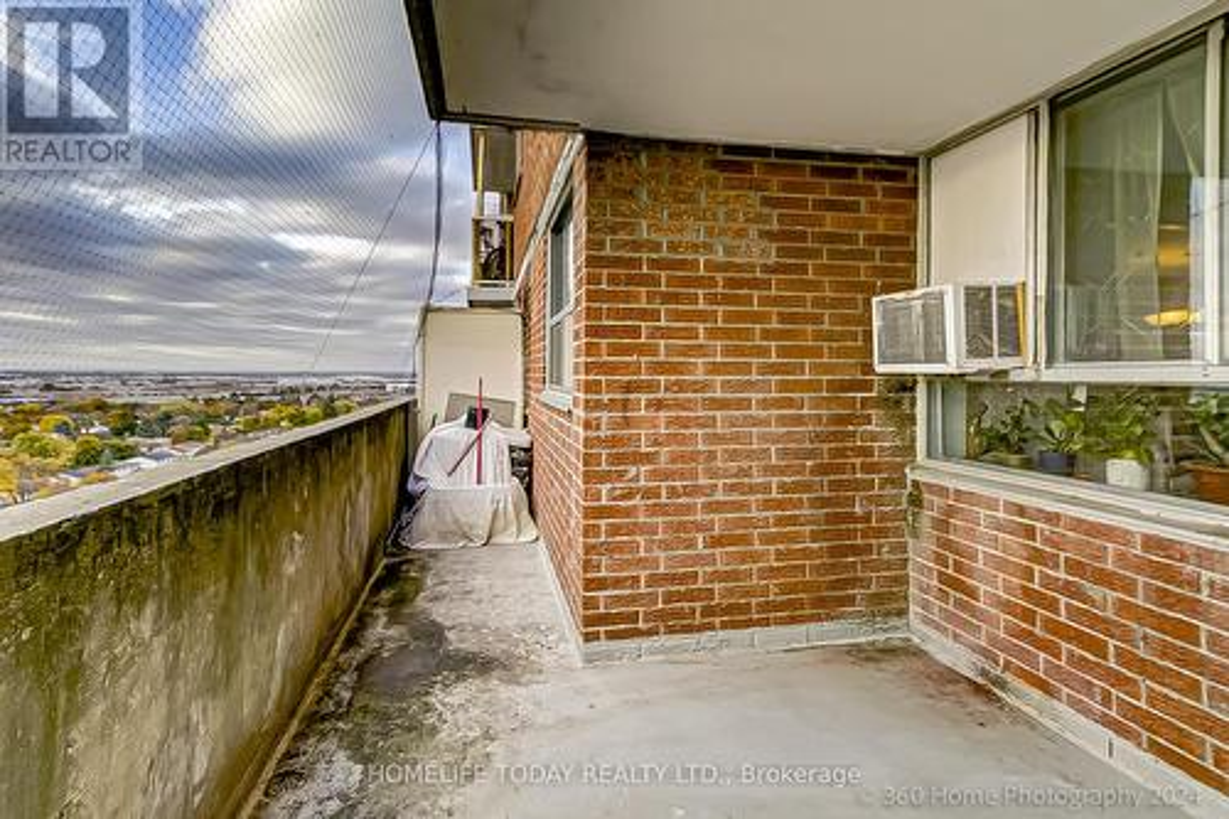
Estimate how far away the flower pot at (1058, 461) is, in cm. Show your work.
Endpoints: (1036, 460), (1074, 465)
Real size ≈ 16.1 cm
Size in the image = sqrt((1074 - 1036)^2 + (465 - 460)^2) = 38 px
Focal length ≈ 660 px
Distance from the camera = focal length * real size / size in the image = 660 * 16.1 / 38 = 279.6 cm
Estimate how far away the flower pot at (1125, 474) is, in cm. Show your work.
Endpoints: (1104, 472), (1151, 478)
Real size ≈ 17.3 cm
Size in the image = sqrt((1151 - 1104)^2 + (478 - 472)^2) = 47 px
Distance from the camera = focal length * real size / size in the image = 660 * 17.3 / 47 = 242.9 cm
